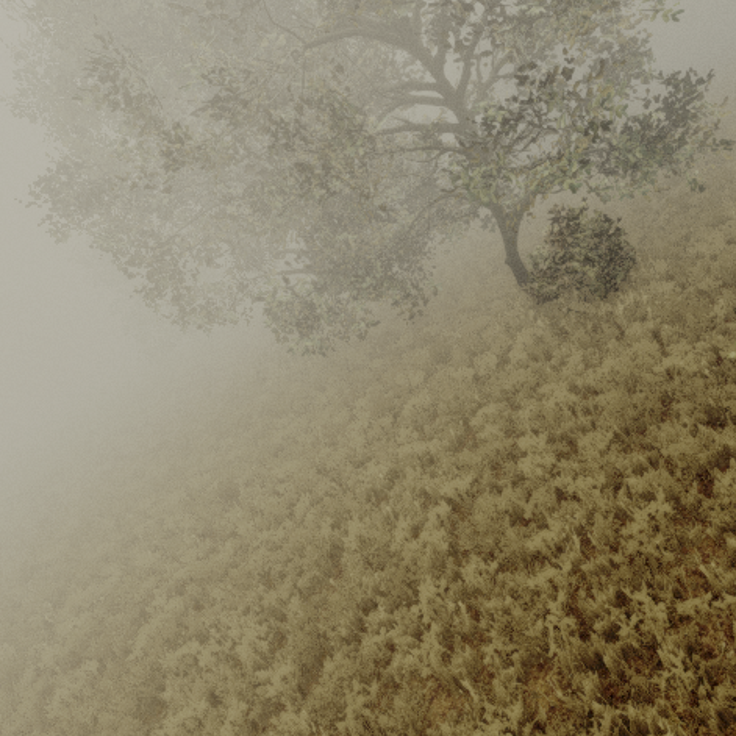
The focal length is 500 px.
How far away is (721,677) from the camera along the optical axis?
4.45 m

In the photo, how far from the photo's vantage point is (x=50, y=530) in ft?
59.8

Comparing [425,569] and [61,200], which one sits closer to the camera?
[425,569]

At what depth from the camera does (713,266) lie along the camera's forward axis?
31.7ft

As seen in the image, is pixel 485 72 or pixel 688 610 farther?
pixel 485 72

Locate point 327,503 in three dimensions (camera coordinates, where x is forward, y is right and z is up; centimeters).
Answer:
(950, -67, -240)

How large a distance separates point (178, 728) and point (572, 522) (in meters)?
5.58

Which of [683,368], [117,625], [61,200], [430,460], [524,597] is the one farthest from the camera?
[61,200]

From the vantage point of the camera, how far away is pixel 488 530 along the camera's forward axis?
731 cm

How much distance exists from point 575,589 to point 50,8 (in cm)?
1853

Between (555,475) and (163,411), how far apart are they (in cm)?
2425

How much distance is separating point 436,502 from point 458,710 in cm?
345

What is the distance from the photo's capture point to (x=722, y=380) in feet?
23.6

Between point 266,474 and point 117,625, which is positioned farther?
point 266,474

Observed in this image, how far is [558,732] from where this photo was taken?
4.45m

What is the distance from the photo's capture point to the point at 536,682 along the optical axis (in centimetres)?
539

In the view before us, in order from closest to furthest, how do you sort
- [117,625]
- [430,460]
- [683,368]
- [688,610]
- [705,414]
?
[688,610], [705,414], [683,368], [430,460], [117,625]

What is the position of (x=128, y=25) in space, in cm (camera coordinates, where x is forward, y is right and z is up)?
(1468, -705, 1024)

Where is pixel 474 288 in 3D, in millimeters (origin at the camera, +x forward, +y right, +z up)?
(17822, 3963, 2979)

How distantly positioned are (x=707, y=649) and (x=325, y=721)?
4049mm

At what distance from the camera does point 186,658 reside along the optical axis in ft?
27.2
